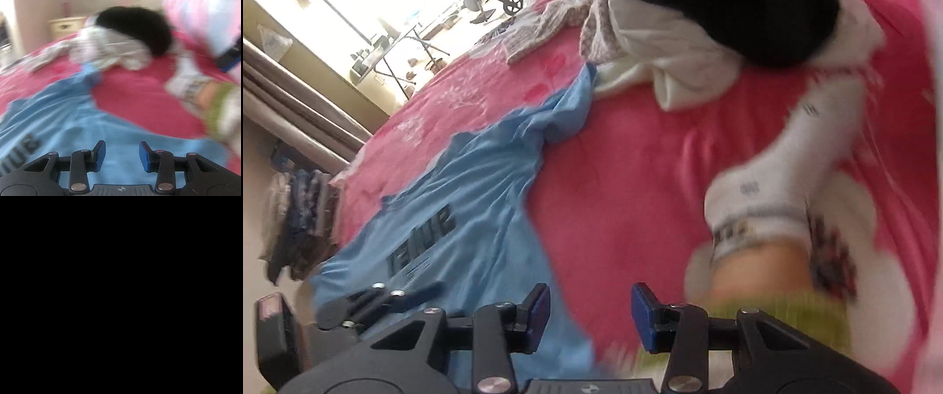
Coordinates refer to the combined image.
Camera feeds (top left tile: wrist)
Tell me the distance from the camera to the surface at (127, 98). Report lengths in inches.
About 14 inches.
I want to know how far the surface at (70, 140) is from the camera. Report lengths in inches.
It's about 10 inches away.
How far is the surface at (46, 41) away from the surface at (33, 171)? Report lengths in inches.
70 inches or so.
Depth of the black garment at (137, 28) from the viewer? Report lengths in inches.
Approximately 18 inches.
Work out how far the pink bedspread at (141, 94) is from the camera's viewpoint. Report lengths in inches.
Roughly 14 inches from the viewpoint.
